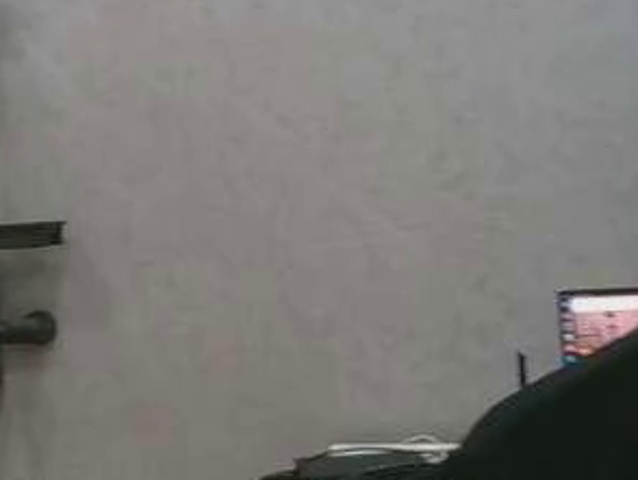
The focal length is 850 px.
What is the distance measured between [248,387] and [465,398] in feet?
1.16

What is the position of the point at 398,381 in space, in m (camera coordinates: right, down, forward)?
(0.127, 0.232, 1.408)

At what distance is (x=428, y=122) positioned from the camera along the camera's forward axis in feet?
4.53

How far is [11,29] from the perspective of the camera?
4.574ft

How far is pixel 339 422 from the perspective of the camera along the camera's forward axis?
4.642 ft

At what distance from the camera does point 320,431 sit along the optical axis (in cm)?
141.7

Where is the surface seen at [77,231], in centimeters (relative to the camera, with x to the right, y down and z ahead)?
(-41.0, -1.6, 141.1)

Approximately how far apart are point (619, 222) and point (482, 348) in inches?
11.01

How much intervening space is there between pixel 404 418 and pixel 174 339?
1.321 ft

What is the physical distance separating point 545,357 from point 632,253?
8.05 inches

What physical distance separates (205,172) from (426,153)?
35.3cm

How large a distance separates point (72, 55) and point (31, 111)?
0.385 feet

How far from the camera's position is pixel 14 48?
139.6 centimetres

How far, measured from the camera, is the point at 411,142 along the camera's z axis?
1.38 meters

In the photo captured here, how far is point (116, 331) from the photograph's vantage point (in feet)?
4.66

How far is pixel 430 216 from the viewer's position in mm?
1390

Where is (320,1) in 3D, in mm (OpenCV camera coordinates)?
(-2, -371, 1375)

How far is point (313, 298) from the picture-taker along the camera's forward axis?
140.5cm
